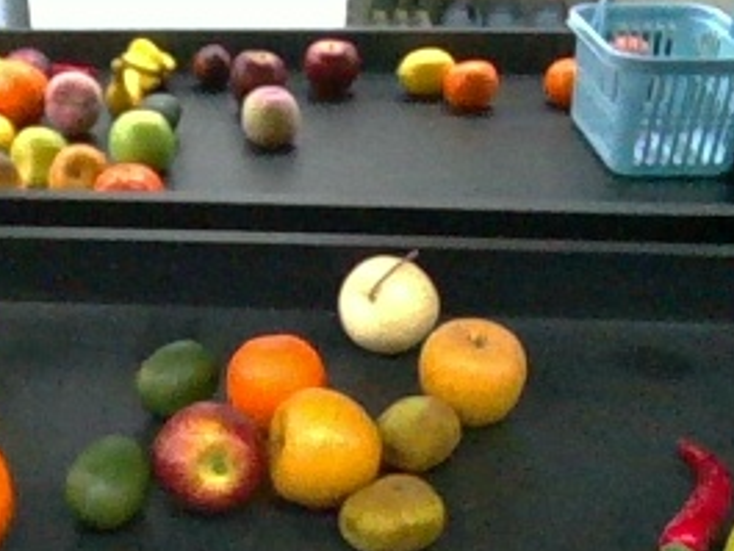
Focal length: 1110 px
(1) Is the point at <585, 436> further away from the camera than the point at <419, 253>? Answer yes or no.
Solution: no
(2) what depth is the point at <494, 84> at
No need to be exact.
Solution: The depth is 171 cm.
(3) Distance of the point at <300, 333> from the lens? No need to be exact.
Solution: 104 cm, roughly.
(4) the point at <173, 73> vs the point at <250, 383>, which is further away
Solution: The point at <173, 73> lies farther out.
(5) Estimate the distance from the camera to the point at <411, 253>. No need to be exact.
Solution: I'd estimate 104 cm.
